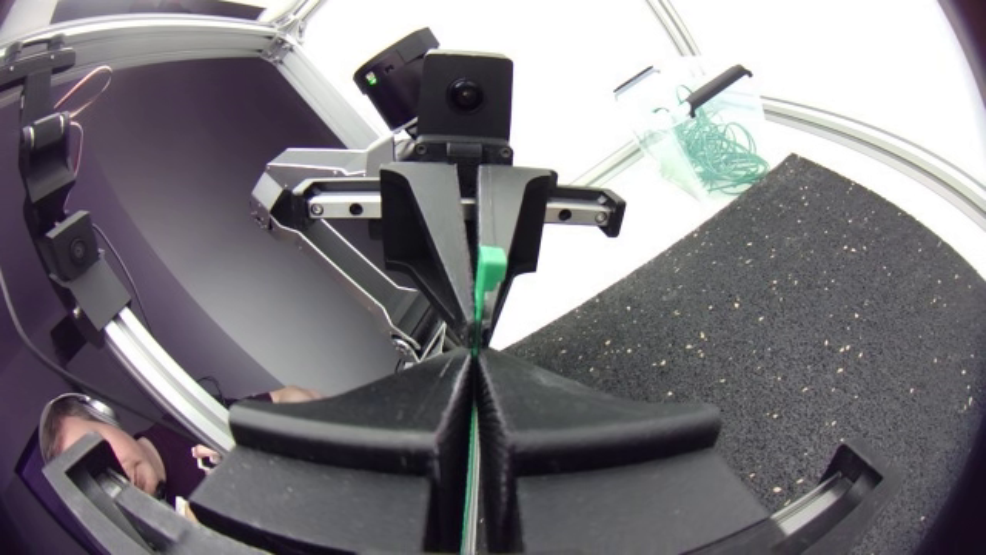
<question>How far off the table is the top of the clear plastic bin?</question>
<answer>17.1 cm.</answer>
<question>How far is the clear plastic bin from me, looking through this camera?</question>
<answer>34.7 cm.</answer>
